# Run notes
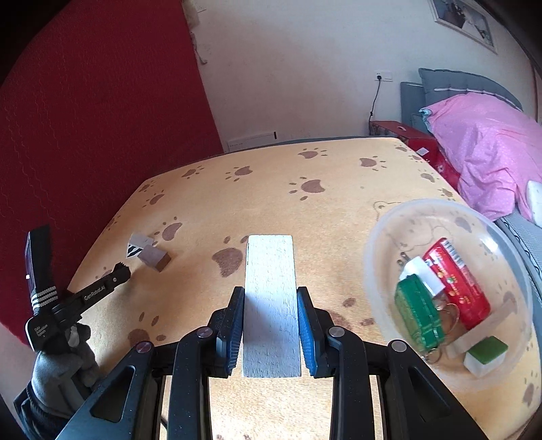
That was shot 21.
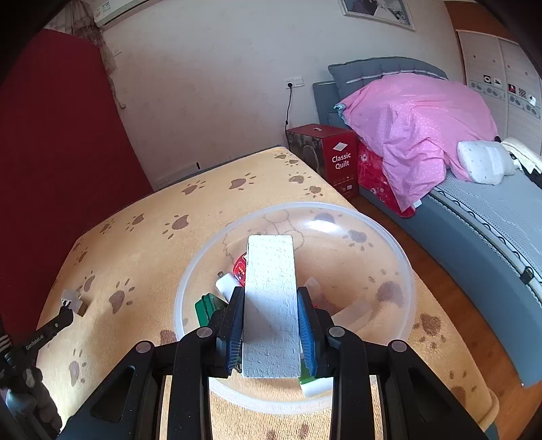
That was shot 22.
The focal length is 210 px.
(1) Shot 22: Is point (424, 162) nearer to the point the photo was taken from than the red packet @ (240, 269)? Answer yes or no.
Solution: no
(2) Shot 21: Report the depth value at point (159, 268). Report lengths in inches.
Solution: about 10.0 in
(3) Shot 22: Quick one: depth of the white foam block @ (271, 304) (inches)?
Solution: about 4.3 in
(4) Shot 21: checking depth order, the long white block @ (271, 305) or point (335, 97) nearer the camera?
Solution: the long white block @ (271, 305)
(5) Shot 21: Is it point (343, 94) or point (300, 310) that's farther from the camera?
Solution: point (343, 94)
